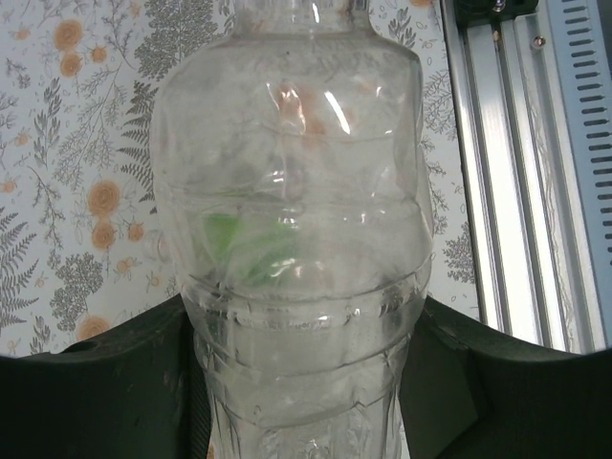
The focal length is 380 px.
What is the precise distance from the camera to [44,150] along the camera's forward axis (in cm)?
43.3

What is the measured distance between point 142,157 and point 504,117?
14.39 inches

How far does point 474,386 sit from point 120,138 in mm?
438

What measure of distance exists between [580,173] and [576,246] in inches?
2.51

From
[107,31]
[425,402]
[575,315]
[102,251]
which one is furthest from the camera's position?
[107,31]

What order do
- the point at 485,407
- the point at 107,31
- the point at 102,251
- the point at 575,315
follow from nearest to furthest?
the point at 485,407
the point at 575,315
the point at 102,251
the point at 107,31

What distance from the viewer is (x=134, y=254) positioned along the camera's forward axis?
392 mm

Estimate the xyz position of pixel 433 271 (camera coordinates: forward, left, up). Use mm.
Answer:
(334, -117, -36)

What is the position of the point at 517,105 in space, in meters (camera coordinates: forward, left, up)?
(0.339, -0.197, 0.114)

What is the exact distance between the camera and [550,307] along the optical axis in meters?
0.31

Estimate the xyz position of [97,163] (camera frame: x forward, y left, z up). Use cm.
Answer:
(41.7, 23.0, 7.5)

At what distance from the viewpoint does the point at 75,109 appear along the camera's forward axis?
0.43 metres

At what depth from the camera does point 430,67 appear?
359mm

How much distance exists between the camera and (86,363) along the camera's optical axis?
56 mm

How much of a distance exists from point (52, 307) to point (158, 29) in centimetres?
33.3

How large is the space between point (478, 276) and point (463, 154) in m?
0.11

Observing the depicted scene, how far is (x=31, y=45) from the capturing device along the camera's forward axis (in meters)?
0.46

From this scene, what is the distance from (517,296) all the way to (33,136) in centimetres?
54.4

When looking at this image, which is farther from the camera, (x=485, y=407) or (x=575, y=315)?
(x=575, y=315)

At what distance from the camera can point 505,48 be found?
348mm

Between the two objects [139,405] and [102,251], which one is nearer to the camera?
[139,405]

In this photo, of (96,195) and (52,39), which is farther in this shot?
(52,39)

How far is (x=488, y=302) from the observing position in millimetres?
322
